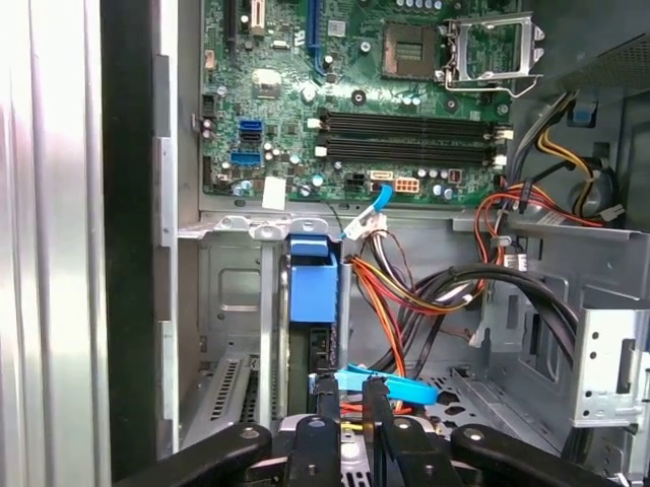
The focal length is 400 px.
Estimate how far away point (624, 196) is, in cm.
35.1
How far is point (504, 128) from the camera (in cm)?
32.4
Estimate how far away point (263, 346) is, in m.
0.196
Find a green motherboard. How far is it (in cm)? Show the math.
Pixel: (326, 98)
Edge pixels: (202, 95), (509, 103)
Apparent size = √((509 − 202)² + (103 − 95)²) = 307 px
Physical size ≈ 25.1 cm
Depth = focal length × physical size / apparent size = 400 × 25.1 / 307 = 32.7 cm
